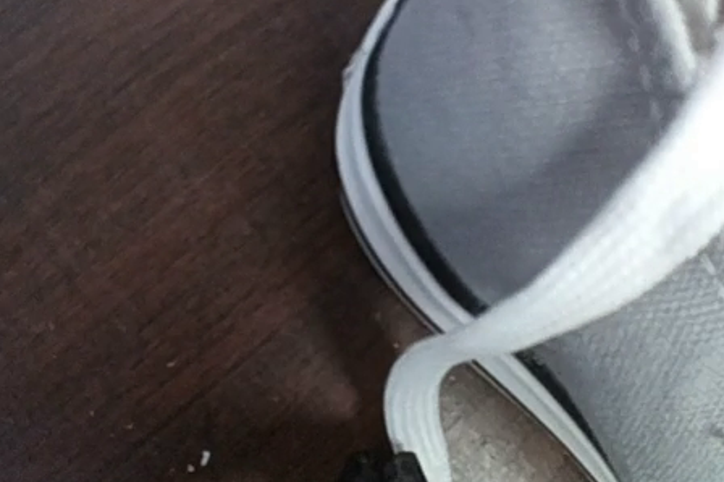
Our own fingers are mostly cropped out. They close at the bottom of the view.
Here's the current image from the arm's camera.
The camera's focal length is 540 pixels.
The displacement from the fingertips to the white sole near [385, 243] in the end-effector frame is 0 cm to the right, 5 cm up and 1 cm forward.
